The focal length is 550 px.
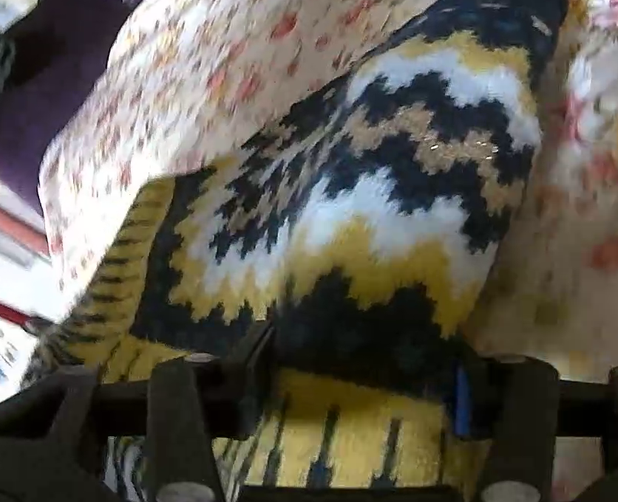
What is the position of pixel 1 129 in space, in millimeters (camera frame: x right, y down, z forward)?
(-436, -162, 679)

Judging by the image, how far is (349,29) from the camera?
0.301 m

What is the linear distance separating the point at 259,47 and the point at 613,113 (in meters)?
0.270

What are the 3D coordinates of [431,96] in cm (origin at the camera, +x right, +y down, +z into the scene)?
(3.2, -4.1, 14.0)

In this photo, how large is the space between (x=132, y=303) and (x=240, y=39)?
27.2 centimetres

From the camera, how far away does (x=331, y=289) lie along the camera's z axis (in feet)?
0.394

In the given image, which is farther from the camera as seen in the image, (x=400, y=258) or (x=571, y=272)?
(x=571, y=272)

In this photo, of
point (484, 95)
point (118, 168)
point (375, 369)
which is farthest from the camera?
point (118, 168)

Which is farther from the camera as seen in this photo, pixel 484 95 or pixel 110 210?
pixel 110 210

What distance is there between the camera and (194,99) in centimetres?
43.1

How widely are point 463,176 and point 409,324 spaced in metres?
0.037

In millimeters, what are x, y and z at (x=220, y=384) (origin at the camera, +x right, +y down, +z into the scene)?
(-16, 24, 96)

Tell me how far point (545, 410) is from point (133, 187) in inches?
17.62

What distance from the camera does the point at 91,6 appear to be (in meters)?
0.748

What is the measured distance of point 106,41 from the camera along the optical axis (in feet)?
2.476

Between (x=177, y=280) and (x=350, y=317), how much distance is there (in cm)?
11.1

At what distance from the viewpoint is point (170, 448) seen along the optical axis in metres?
0.069

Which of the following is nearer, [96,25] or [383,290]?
[383,290]

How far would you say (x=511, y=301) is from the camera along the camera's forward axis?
0.525ft

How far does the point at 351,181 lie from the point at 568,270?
7.2 cm

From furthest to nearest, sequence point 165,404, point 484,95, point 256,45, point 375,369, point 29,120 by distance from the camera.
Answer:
point 29,120, point 256,45, point 484,95, point 375,369, point 165,404

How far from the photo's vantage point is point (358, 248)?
0.120 m

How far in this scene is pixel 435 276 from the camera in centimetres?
11.8
